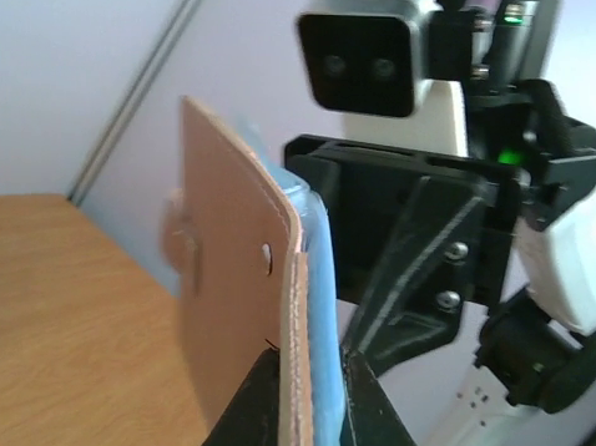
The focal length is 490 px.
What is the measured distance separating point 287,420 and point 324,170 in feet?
0.419

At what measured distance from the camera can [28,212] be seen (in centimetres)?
85.7

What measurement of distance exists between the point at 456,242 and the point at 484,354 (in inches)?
14.25

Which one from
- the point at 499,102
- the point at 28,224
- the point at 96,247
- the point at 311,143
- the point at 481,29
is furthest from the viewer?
the point at 96,247

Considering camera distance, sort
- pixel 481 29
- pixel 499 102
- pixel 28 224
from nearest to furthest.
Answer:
pixel 481 29 → pixel 499 102 → pixel 28 224

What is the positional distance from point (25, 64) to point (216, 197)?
73.4 centimetres

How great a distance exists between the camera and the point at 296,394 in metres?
0.073

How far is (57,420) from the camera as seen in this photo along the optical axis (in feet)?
1.837

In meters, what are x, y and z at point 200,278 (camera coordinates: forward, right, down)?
(0.152, -0.030, 0.017)

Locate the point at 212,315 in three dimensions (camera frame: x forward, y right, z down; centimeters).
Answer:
(14.7, -2.5, 2.8)

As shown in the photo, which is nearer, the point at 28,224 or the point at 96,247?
the point at 28,224

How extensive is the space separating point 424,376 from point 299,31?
773mm

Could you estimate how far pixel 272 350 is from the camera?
8.9cm

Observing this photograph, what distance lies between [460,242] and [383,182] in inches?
1.46

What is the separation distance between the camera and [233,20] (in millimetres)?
880

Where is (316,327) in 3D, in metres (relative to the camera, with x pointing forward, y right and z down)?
(0.086, 0.003, 0.018)

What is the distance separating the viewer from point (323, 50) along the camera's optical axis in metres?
0.169

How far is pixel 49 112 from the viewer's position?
0.819 meters

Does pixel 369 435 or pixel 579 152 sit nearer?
pixel 369 435

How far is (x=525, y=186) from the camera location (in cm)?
18.4

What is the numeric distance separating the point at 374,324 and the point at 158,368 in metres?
0.657

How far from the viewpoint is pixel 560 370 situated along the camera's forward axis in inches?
16.64

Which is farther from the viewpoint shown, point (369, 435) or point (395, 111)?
point (395, 111)
